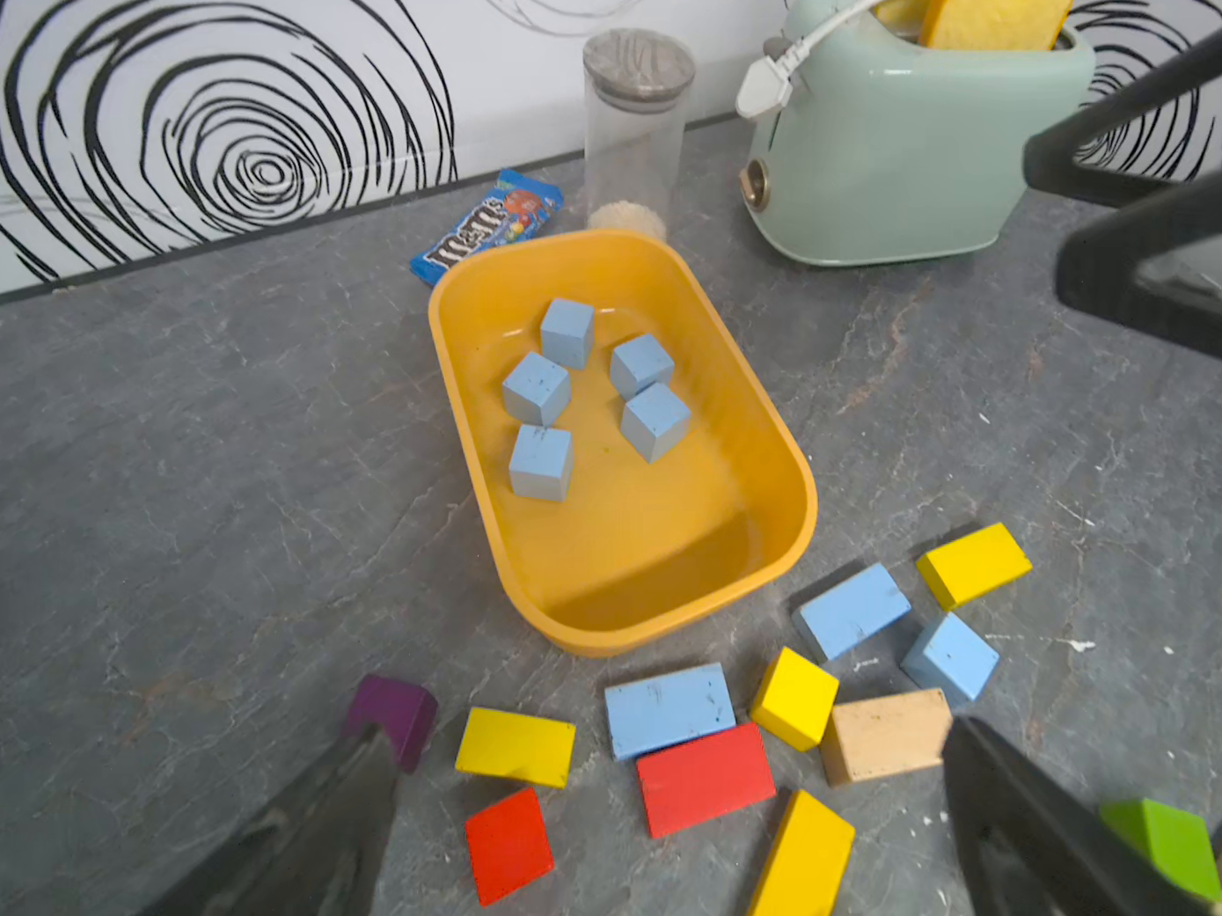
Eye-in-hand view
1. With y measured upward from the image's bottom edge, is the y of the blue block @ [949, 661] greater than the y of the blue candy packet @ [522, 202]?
No
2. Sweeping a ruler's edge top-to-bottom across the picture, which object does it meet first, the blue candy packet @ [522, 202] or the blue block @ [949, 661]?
The blue candy packet
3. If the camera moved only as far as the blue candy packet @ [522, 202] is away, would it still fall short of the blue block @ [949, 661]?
No
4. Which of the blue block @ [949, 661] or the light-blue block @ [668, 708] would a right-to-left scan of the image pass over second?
The light-blue block
